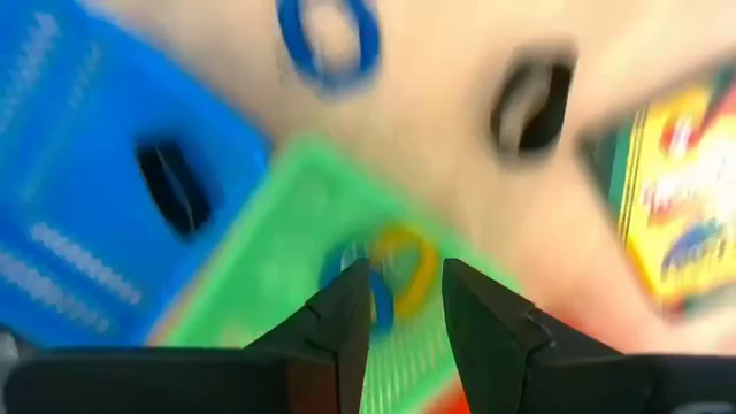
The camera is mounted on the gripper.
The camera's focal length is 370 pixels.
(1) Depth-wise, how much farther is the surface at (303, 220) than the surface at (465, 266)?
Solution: Roughly 10.8cm
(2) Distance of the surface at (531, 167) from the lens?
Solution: Roughly 19.0cm
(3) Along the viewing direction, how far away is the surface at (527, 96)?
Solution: Roughly 17.9cm
